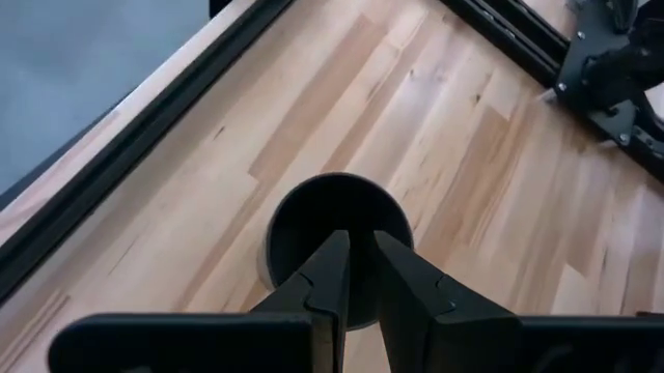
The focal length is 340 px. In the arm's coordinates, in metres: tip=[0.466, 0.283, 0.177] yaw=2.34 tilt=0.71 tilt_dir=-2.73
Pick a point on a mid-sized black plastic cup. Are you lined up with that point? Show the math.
Mid-sized black plastic cup: at (337, 201)
Going straight down, the gripper lands at: (283, 278)
Offset right in the picture ≈ 0.011 m
Offset up in the picture ≈ 0.035 m
Picture right, in the arm's axes = (cos(yaw), sin(yaw)) = (cos(2.34), sin(2.34)) = (-0.696, 0.718)
Picture up, in the arm's axes = (-sin(yaw), cos(yaw)) = (-0.718, -0.696)
Move = offset right × picture right + offset up × picture up = 0.011 × (-0.696, 0.718) + 0.035 × (-0.718, -0.696) = (-0.033, -0.016) m
Target = tip + move = (0.466, 0.283) + (-0.033, -0.016) = (0.433, 0.267) m
Distance to move = √((-0.033)² + (-0.016)²) = 0.037 m
Lined up (within 0.02 m)? 0.037 ≥ 0.02, so no
